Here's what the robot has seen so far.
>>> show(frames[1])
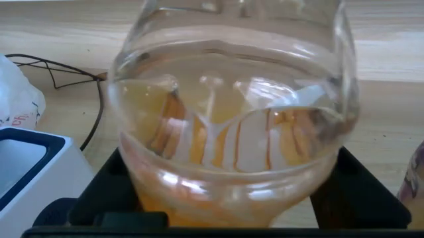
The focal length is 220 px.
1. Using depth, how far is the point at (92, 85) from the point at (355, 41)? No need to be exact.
20 inches
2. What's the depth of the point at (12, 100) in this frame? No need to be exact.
12 inches
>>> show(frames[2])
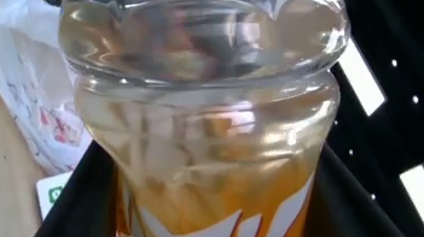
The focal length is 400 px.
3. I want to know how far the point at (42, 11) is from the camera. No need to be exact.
23 inches
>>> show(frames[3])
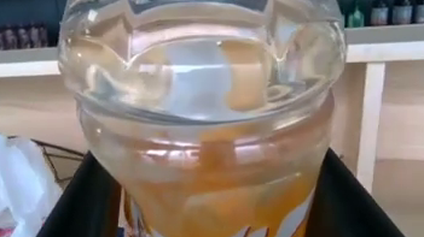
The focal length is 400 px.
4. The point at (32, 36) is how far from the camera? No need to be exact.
77 inches
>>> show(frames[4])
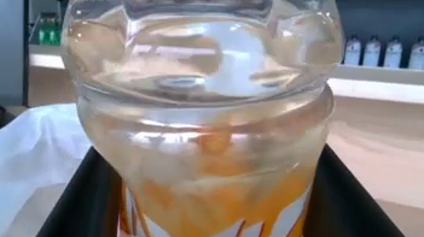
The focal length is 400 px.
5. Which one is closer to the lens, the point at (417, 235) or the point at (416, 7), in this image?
the point at (417, 235)
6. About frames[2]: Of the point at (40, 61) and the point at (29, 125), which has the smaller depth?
the point at (29, 125)
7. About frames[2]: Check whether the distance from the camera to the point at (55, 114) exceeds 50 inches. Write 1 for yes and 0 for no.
0
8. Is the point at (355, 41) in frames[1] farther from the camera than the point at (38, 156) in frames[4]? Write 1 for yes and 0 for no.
0
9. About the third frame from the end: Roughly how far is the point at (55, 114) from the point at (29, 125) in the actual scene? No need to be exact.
8 inches
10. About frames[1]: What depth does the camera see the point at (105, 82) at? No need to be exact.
18 inches
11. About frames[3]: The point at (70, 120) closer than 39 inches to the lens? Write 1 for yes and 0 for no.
1
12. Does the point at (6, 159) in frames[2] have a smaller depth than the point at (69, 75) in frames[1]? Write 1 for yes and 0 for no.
1
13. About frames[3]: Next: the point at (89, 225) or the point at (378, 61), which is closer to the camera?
the point at (89, 225)
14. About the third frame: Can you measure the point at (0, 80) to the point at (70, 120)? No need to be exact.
5 inches
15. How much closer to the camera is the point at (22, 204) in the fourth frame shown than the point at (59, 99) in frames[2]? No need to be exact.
10 inches
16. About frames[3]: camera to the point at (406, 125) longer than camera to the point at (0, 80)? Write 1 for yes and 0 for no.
0
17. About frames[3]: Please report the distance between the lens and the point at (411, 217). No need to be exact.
17 inches
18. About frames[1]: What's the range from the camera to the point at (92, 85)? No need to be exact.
18 inches
